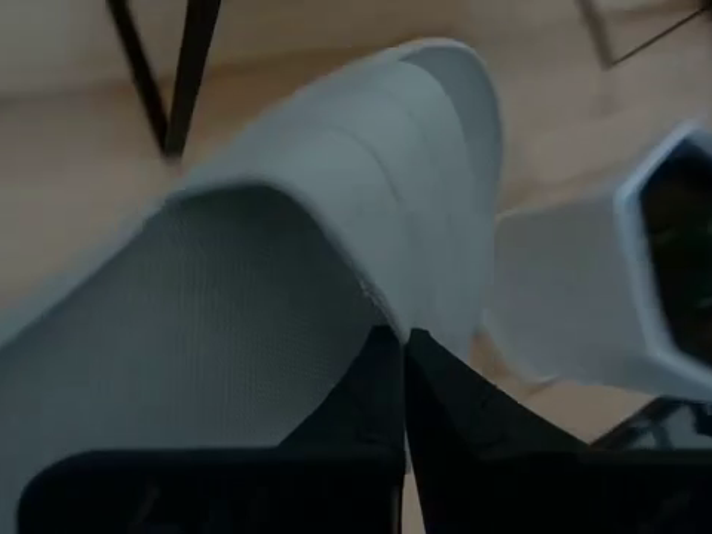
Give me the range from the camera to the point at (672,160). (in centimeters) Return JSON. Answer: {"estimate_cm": 26.5}
